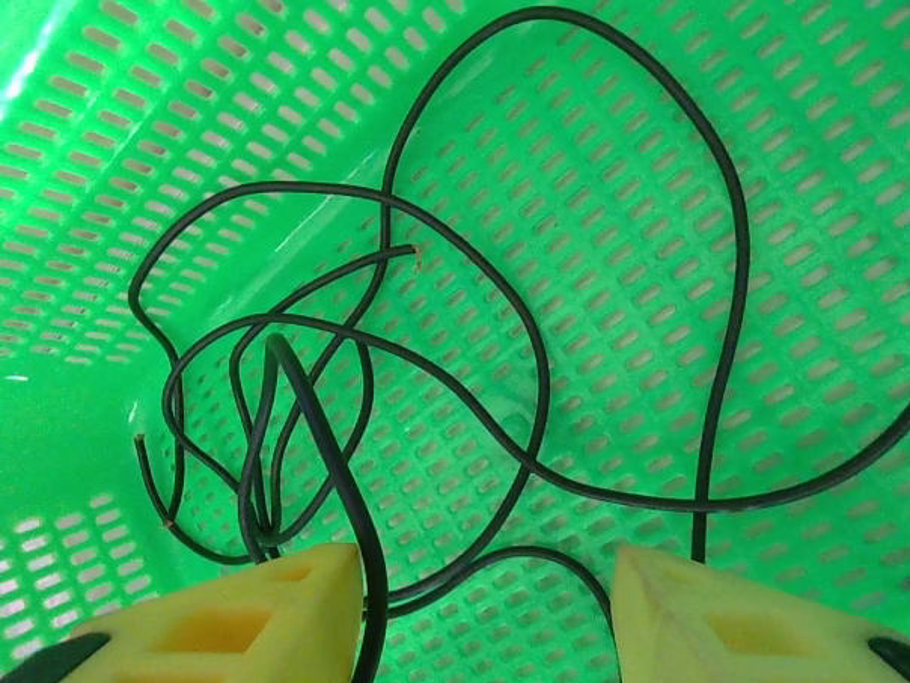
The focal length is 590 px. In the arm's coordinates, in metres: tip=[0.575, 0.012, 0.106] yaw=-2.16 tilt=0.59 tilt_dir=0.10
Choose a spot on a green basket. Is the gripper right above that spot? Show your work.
Green basket: pixel (142, 106)
Where the gripper would land: (589, 481)
Error right in the picture ≈ -0.099 m
Error up in the picture ≈ 0.096 m
Picture right, in the arm's axes = (cos(yaw), sin(yaw)) = (cos(-2.16), sin(-2.16)) = (-0.556, -0.831)
Picture up, in the arm's axes = (-sin(yaw), cos(yaw)) = (0.831, -0.556)
Move = error right · picture right + error up · picture up = -0.099 · (-0.556, -0.831) + 0.096 · (0.831, -0.556) = (0.135, 0.029) m
Target = tip + move = (0.575, 0.012) + (0.135, 0.029) = (0.710, 0.041) m
Length of the move = √(0.135² + 0.029²) = 0.138 m
Lined up (within 0.02 m)? 0.138 ≥ 0.02, so no
